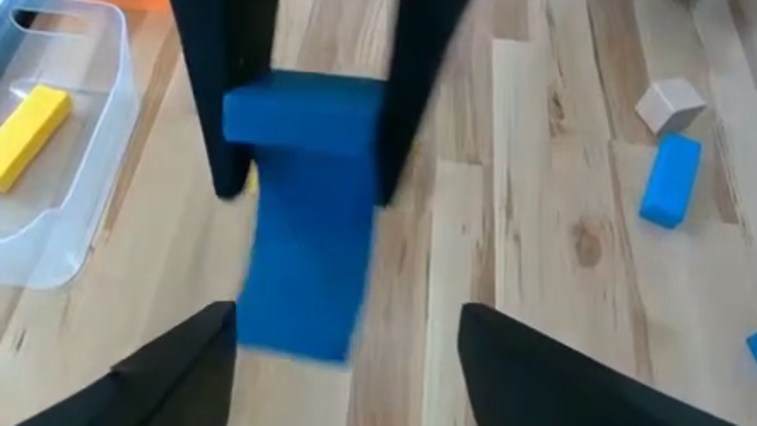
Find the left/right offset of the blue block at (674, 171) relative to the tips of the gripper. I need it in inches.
right 10.1
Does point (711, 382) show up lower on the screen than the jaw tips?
yes
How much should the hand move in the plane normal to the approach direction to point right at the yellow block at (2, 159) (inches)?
left 9.2, down 1.2
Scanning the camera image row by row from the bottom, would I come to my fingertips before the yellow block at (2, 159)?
yes
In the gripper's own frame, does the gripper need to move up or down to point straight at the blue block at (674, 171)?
down
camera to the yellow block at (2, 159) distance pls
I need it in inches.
15.7
